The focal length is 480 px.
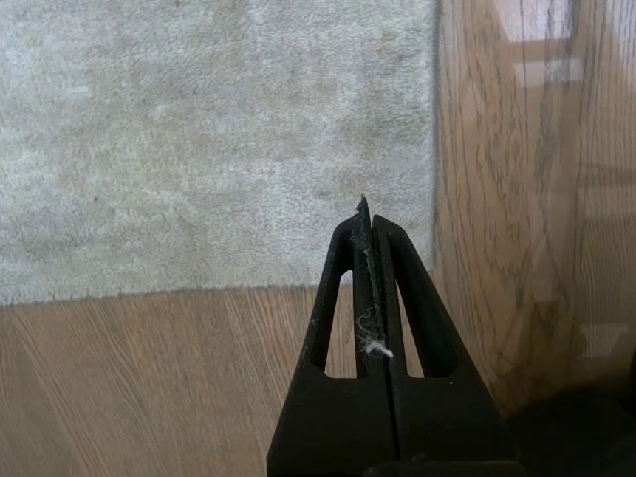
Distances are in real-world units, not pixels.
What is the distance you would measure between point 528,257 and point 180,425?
1.495 ft

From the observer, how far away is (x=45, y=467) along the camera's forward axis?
635mm

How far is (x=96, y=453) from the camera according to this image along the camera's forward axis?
2.028 feet

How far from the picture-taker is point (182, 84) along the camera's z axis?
431 mm

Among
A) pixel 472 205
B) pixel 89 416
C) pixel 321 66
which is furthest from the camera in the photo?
pixel 89 416

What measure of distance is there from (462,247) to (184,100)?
0.302m

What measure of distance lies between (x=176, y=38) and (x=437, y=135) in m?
0.245

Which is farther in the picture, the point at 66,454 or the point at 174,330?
the point at 66,454

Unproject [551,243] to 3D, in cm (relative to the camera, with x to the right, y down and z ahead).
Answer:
(23.6, 0.5, 47.7)

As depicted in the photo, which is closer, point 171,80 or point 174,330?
point 171,80

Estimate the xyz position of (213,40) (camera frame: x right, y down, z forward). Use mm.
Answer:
(-90, -170, 416)

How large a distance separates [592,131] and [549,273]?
14.5 cm

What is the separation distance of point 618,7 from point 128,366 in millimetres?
611

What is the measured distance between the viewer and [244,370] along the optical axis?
55.5cm

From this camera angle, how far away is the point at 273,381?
55.8cm

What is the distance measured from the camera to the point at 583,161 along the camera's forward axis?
44.5cm

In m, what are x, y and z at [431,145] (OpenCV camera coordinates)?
(0.103, -0.086, 0.439)

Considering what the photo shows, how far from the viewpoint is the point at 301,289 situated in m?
0.511

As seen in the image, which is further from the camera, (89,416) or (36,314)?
(89,416)

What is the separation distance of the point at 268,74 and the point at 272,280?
0.195m

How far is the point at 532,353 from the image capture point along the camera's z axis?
52.6 cm

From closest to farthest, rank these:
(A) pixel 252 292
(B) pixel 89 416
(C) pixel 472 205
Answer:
(C) pixel 472 205 → (A) pixel 252 292 → (B) pixel 89 416

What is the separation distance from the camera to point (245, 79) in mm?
425
